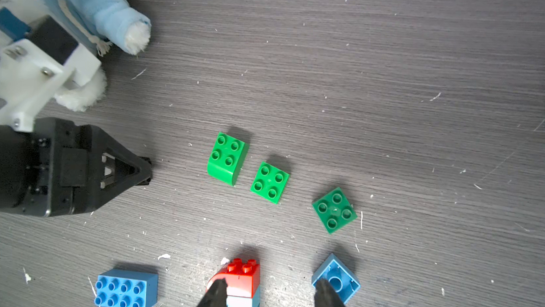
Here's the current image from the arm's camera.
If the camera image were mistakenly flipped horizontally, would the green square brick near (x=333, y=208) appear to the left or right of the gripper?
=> left
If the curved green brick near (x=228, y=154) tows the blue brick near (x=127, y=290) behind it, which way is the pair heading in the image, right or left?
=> right
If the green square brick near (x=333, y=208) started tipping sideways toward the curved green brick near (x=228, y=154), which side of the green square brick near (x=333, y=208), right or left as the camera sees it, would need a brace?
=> left
